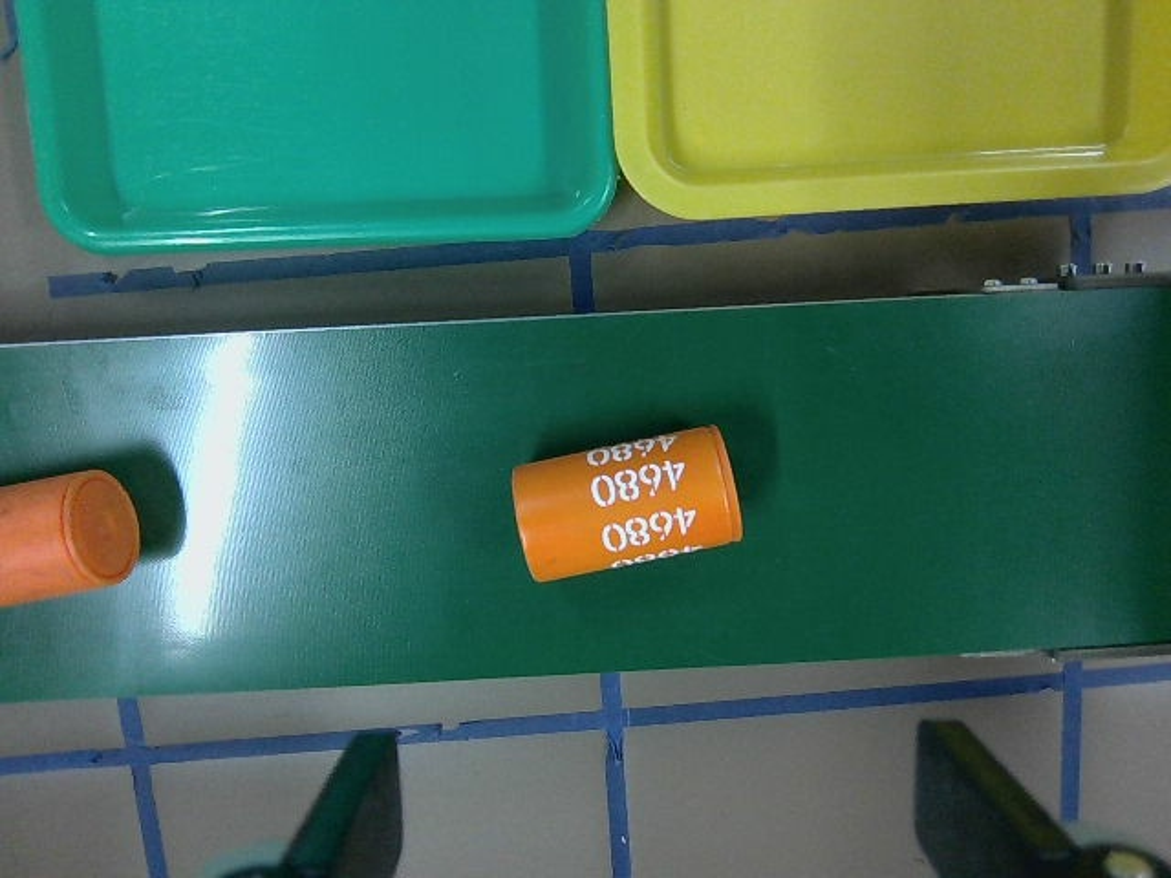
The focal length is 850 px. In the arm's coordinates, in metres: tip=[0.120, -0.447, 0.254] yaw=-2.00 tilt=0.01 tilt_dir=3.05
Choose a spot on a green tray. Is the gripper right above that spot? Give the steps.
Green tray: at (213, 123)
Spot straight below the gripper: (622, 556)
Error right in the image ≈ -0.179 m
Error up in the image ≈ 0.183 m
Image right, in the arm's axes = (cos(yaw), sin(yaw)) = (cos(-2.00), sin(-2.00)) = (-0.416, -0.909)
Image up, in the arm's axes = (-sin(yaw), cos(yaw)) = (0.909, -0.416)
Move = error right × image right + error up × image up = -0.179 × (-0.416, -0.909) + 0.183 × (0.909, -0.416) = (0.241, 0.087) m
Goal = tip + move = (0.120, -0.447) + (0.241, 0.087) = (0.361, -0.360) m
Length of the move = √(0.241² + 0.087²) = 0.256 m
Lined up (within 0.02 m)? 0.256 ≥ 0.02, so no
